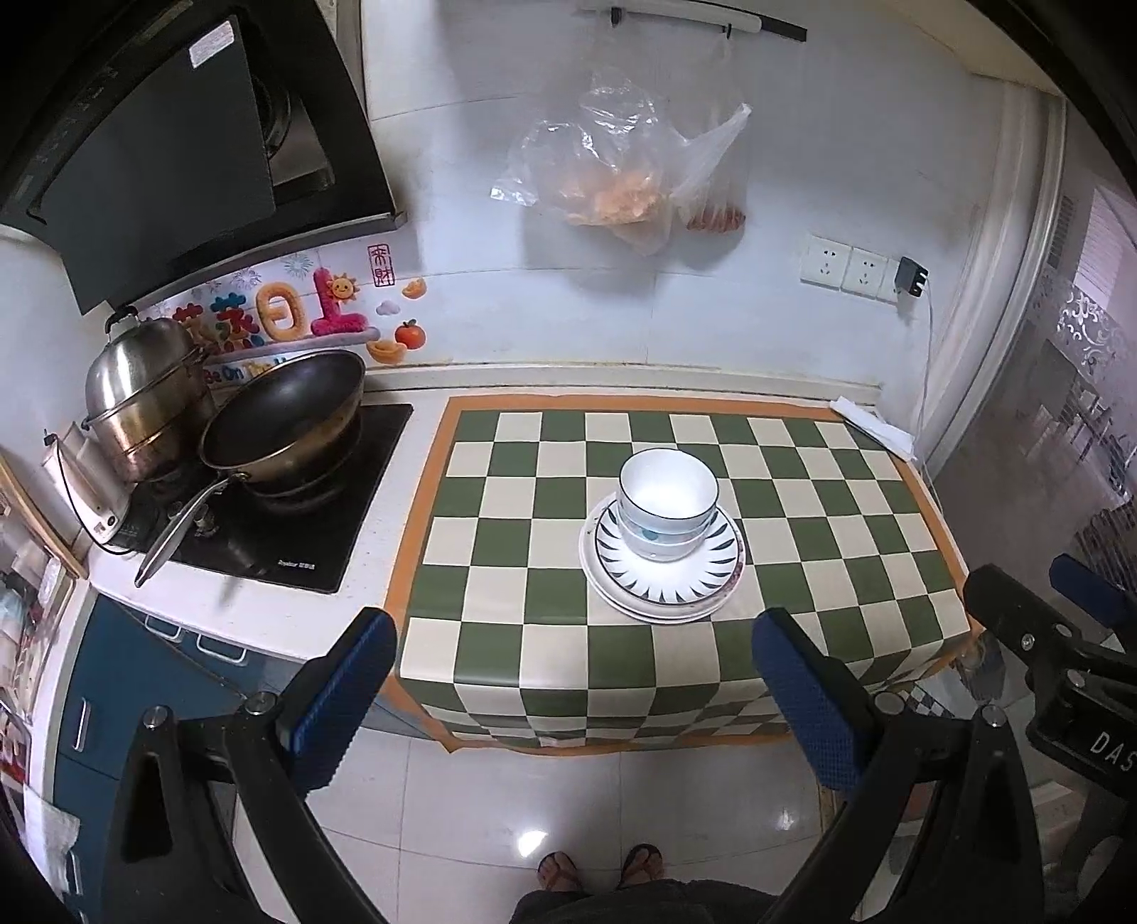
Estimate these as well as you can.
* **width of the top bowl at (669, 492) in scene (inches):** 4
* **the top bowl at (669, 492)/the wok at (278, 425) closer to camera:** top bowl
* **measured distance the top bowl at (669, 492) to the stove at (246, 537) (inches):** 26
